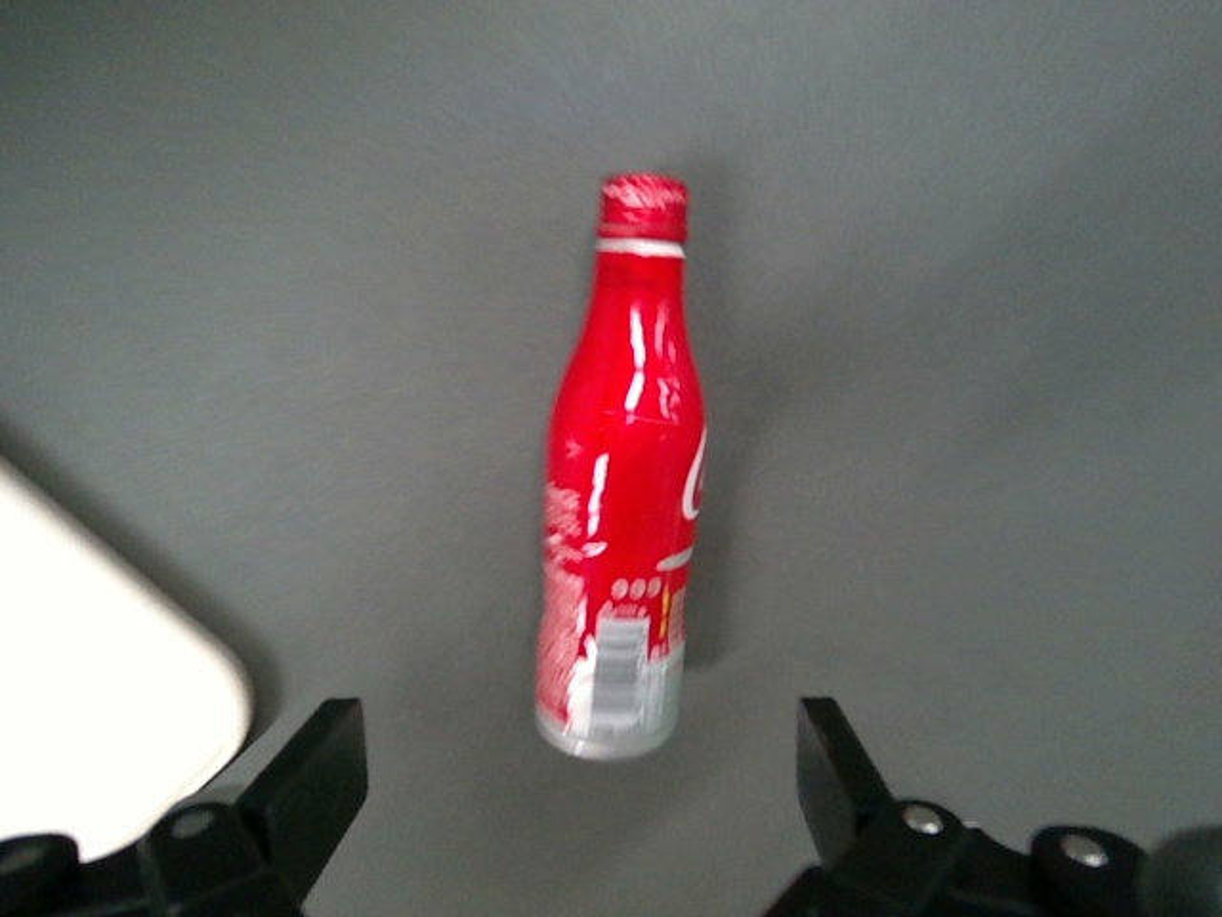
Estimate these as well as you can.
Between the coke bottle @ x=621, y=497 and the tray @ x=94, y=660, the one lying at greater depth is the tray.
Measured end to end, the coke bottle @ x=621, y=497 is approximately 168 mm.
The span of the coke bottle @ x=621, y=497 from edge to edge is 45 mm.
